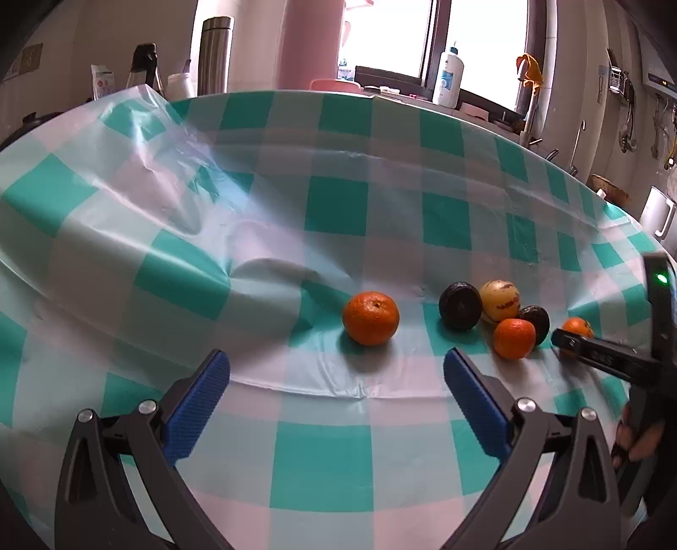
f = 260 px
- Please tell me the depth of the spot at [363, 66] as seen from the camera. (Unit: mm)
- 712 millimeters
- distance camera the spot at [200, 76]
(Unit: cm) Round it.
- 33 centimeters
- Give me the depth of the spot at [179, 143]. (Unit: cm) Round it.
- 20 centimeters
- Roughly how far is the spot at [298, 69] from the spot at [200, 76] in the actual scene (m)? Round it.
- 0.19 meters
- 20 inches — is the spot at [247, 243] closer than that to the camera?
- yes
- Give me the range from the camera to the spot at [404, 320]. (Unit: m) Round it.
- 0.21 meters
